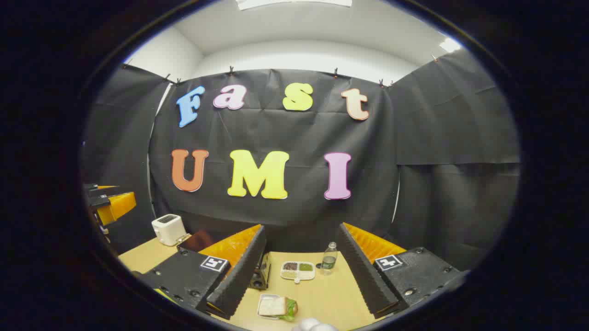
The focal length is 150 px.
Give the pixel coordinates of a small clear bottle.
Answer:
(328, 259)

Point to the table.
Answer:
[332,294]

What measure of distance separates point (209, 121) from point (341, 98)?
848mm

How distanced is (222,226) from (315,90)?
3.610ft

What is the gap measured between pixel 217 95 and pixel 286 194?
0.861 meters

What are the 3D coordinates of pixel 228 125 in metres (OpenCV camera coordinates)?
(-0.414, -0.293, 0.790)

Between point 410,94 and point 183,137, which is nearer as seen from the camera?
point 410,94

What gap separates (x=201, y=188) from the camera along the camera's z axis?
74.0cm

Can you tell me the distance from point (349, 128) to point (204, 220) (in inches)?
40.56

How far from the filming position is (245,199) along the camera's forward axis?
778mm

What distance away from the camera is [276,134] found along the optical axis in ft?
2.623

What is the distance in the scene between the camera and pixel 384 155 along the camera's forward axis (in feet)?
2.545

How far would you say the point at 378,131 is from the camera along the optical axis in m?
0.788

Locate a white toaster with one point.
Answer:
[168,229]

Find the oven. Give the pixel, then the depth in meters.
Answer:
(263, 272), 0.386 meters

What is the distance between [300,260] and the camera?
61.3cm

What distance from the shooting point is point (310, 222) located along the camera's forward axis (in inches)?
30.37

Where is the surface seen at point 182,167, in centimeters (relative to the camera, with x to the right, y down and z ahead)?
(-71.3, -1.1, 72.6)

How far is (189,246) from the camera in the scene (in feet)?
1.223

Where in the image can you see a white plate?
[264, 299]
